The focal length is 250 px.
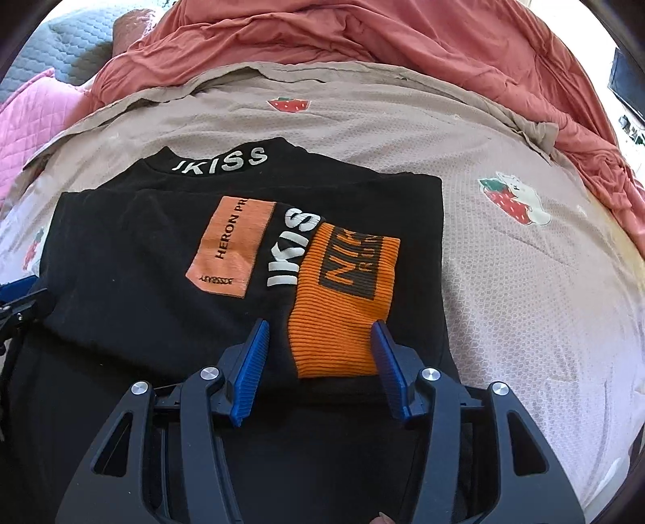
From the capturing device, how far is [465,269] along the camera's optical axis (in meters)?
0.156

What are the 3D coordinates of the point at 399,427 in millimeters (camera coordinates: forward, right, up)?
(97, 39, -80)

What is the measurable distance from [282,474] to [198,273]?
0.115 meters

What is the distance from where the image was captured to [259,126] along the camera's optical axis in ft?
0.810

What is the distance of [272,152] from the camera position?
0.682 feet

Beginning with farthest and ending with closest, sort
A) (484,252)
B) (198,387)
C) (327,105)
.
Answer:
(327,105) > (484,252) > (198,387)

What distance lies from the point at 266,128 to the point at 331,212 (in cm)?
15.8

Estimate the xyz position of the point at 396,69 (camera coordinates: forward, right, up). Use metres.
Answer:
(0.324, 0.135, 0.350)

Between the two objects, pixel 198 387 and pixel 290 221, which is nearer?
pixel 198 387

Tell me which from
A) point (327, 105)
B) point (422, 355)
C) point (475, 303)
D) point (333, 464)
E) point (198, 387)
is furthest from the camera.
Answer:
point (327, 105)

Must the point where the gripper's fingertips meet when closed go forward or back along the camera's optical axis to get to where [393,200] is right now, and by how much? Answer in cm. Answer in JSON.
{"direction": "forward", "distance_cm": 4.7}

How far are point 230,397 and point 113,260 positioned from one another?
0.136m

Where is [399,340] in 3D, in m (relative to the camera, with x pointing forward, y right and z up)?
(0.119, 0.041, -0.039)

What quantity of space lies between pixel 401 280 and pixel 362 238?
0.112 feet

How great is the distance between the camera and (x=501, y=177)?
22.4cm

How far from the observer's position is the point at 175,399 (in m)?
0.064

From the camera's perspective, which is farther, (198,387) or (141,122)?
(141,122)

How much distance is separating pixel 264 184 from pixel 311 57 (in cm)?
41.6

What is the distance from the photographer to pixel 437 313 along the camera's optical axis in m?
0.128

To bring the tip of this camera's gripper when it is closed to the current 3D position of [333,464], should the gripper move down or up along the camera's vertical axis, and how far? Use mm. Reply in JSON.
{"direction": "down", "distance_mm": 55}

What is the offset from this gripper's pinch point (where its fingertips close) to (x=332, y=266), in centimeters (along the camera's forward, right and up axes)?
(0.6, 0.5, 3.6)

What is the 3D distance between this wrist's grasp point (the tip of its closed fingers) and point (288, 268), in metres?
0.040

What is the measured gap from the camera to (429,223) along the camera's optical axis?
159 millimetres

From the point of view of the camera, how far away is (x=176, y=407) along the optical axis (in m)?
0.061

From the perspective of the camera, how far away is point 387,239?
14.3cm

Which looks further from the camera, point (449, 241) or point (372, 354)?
point (449, 241)

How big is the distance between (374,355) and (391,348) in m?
0.016
